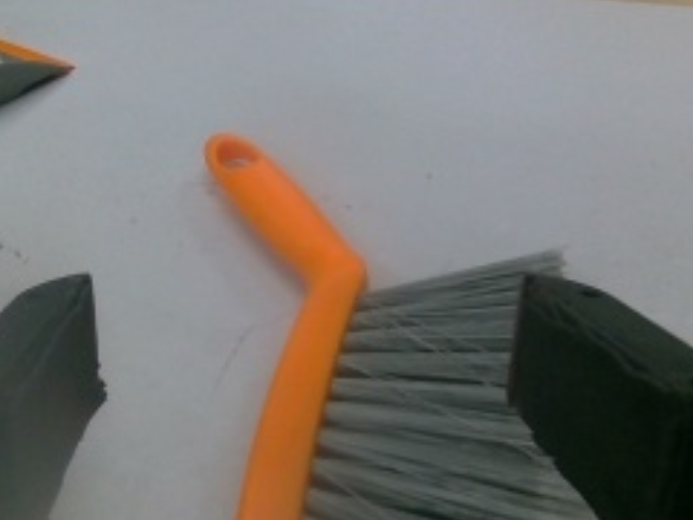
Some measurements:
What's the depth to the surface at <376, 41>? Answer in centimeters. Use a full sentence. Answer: Relative to the camera, the surface at <376, 41> sits at a depth of 35.2 cm.
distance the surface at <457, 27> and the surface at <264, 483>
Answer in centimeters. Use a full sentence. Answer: distance from the surface at <457, 27> to the surface at <264, 483> is roughly 28.2 cm
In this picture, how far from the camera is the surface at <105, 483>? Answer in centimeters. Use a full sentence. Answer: The distance from the camera to the surface at <105, 483> is 16.6 cm.
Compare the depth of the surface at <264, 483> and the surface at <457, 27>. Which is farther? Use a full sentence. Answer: Checking the surface at <264, 483> against the surface at <457, 27>, the farther from the camera turns out to be the surface at <457, 27>.
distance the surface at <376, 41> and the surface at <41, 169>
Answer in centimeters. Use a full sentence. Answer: The surface at <41, 169> lies at a distance from the surface at <376, 41> of about 19.0 cm.
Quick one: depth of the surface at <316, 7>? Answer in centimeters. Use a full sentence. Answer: Along the camera's viewing axis, the surface at <316, 7> is 39.4 cm out.
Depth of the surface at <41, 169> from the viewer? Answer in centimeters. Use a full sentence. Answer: The camera sees the surface at <41, 169> at a depth of 28.4 cm.
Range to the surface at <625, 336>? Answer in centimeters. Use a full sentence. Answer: From the lens, the surface at <625, 336> is about 8.1 cm away.
